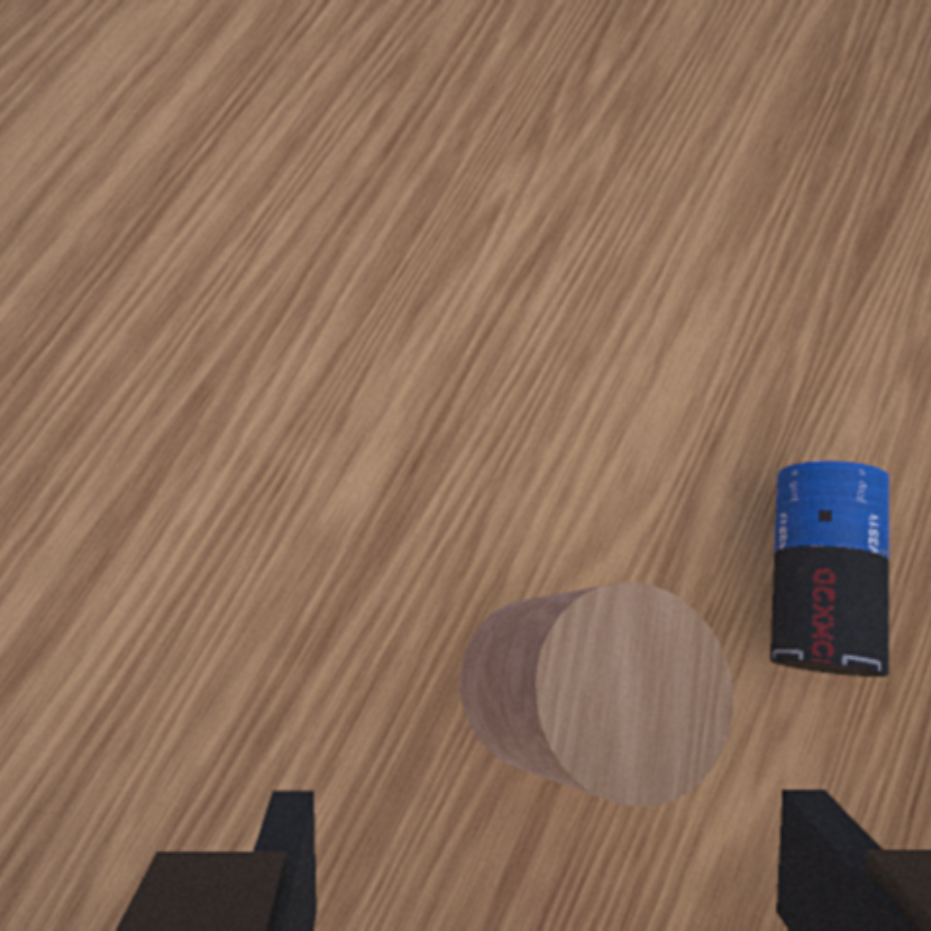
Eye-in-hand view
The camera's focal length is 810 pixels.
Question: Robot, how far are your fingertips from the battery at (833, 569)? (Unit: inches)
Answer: 4 in

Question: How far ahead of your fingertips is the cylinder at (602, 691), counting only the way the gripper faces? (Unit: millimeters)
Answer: 27 mm

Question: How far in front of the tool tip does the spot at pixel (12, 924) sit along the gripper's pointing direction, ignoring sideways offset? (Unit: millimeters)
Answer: 31 mm

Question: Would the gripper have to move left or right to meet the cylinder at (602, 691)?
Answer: right

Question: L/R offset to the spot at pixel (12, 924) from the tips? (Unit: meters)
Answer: left: 0.10 m

